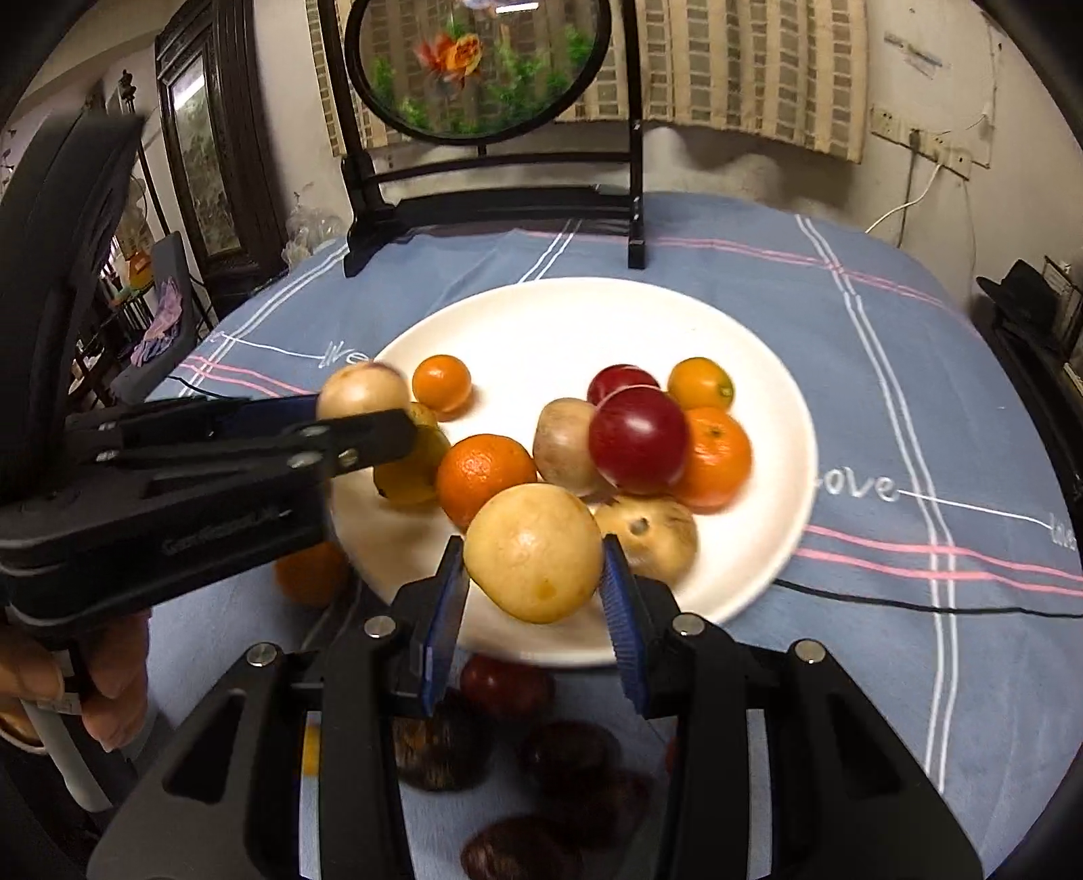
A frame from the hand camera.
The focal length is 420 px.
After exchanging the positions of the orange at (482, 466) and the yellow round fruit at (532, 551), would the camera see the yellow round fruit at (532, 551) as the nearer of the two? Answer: No
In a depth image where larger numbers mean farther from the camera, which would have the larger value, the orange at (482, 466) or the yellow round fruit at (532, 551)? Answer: The orange
